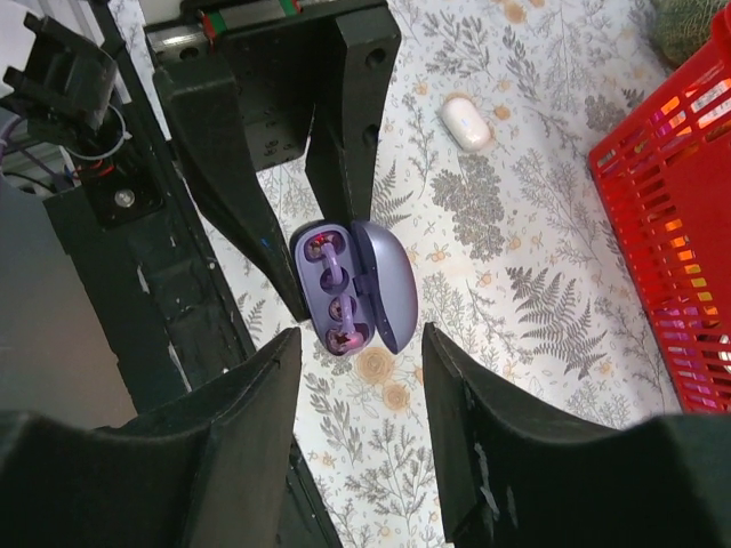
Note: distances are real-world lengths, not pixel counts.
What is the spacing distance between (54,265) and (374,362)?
348 millimetres

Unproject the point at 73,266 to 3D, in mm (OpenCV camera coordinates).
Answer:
(-303, -13, 461)

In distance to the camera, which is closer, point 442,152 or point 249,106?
point 249,106

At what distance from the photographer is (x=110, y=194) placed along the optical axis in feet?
1.542

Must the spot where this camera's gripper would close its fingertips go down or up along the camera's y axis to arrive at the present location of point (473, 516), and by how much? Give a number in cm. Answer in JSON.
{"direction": "down", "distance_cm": 2.4}

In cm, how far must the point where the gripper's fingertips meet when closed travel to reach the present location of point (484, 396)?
6.7

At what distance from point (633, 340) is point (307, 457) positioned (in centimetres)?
40.7

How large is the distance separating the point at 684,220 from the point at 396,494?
405 mm

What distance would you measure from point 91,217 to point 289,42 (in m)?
0.416

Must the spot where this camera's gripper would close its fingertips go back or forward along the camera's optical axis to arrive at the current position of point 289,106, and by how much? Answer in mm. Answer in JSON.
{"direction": "forward", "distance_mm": 34}

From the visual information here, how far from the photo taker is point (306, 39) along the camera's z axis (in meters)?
0.149

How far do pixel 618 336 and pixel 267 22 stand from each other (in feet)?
1.778

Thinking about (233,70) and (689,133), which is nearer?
(233,70)

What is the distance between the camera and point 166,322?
18.38 inches

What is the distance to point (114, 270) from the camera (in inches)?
18.34

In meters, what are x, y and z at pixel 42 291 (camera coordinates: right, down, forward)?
(-0.330, 0.013, 0.453)

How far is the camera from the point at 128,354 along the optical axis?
0.457 meters

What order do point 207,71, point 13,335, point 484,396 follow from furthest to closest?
point 13,335 > point 207,71 > point 484,396

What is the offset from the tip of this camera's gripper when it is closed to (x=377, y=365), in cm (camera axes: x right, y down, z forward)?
(1.4, 7.6, 34.2)

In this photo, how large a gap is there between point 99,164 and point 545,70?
21.38 inches

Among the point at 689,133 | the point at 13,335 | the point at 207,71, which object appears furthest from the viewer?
the point at 13,335

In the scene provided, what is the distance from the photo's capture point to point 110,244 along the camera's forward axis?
468 mm

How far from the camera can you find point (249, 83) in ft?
0.520

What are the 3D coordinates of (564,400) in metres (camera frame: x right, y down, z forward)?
(0.230, 0.140, 0.516)

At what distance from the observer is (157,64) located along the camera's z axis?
13.5cm

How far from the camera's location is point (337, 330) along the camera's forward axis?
0.201 m

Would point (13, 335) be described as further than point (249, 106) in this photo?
Yes
